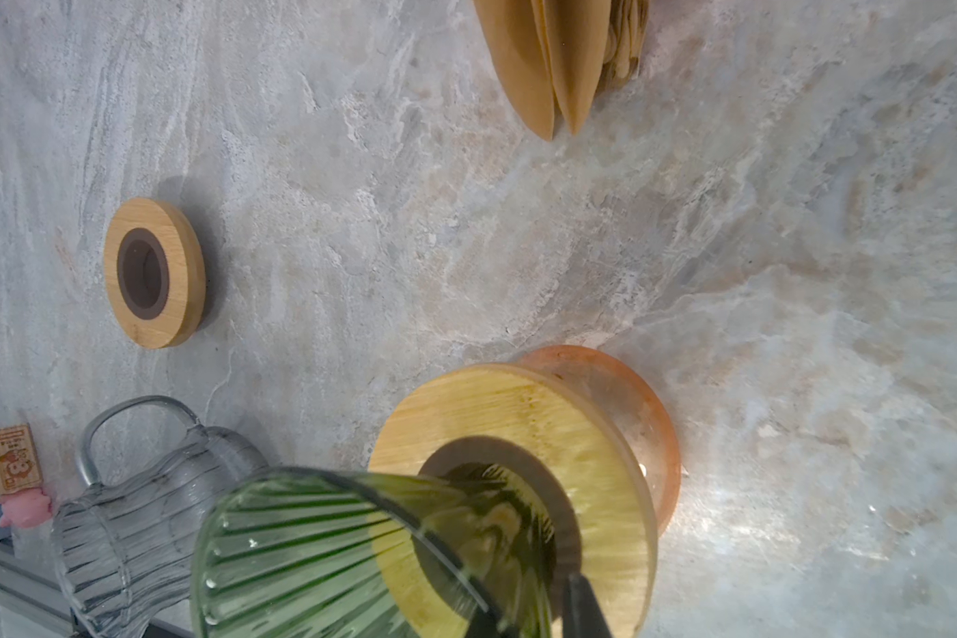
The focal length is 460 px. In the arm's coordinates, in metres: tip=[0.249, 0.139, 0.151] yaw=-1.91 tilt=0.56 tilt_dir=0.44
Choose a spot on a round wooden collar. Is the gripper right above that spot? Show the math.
Round wooden collar: at (155, 276)
Going straight down, the gripper lands at: (588, 516)
Offset right in the image ≈ -0.340 m
Offset up in the image ≈ 0.073 m
Image right, in the arm's axes = (cos(yaw), sin(yaw)) = (cos(-1.91), sin(-1.91)) = (-0.333, -0.943)
Image up, in the arm's axes = (-sin(yaw), cos(yaw)) = (0.943, -0.333)
Move = offset right · image right + offset up · image up = -0.340 · (-0.333, -0.943) + 0.073 · (0.943, -0.333) = (0.182, 0.296) m
Goal = tip + move = (0.249, 0.139) + (0.182, 0.296) = (0.431, 0.435) m
Length of the move = √(0.182² + 0.296²) = 0.347 m
Lined up (within 0.02 m)? 0.347 ≥ 0.02, so no
